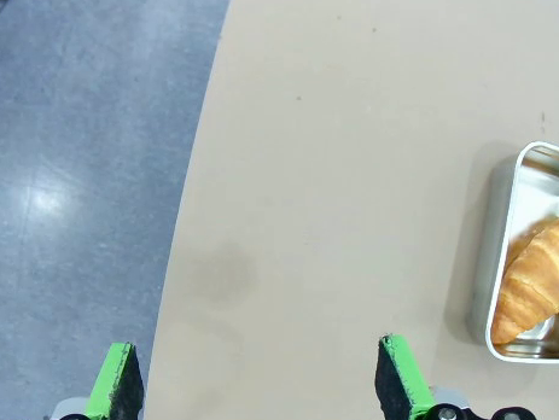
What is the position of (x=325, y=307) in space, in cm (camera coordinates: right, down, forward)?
(3.9, 8.1, 36.1)

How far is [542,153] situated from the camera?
34.6 centimetres

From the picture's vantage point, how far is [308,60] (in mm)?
361

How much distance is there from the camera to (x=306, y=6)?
362mm

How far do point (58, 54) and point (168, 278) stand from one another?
3.763ft

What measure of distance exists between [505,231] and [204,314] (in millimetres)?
260

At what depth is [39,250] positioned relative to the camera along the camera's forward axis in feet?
3.81

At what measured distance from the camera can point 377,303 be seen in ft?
1.20

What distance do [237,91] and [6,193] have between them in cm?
113.4

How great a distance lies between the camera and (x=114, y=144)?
1175 mm

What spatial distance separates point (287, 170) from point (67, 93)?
1.08 metres

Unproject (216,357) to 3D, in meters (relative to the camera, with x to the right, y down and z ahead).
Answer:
(-0.053, 0.124, 0.354)

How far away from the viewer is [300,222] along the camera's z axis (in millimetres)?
360

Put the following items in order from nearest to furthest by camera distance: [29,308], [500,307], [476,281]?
1. [500,307]
2. [476,281]
3. [29,308]

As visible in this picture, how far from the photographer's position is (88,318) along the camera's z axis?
1165 millimetres

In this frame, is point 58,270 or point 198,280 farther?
point 58,270

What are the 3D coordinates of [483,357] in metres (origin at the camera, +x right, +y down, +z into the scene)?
(0.195, 0.140, 0.372)

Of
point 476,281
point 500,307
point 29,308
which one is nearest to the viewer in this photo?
point 500,307

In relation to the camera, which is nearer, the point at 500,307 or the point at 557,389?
the point at 500,307

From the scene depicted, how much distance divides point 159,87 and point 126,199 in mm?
330

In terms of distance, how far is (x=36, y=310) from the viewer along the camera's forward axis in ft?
3.81

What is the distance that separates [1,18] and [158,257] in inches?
38.75

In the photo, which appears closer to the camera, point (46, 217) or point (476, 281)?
point (476, 281)
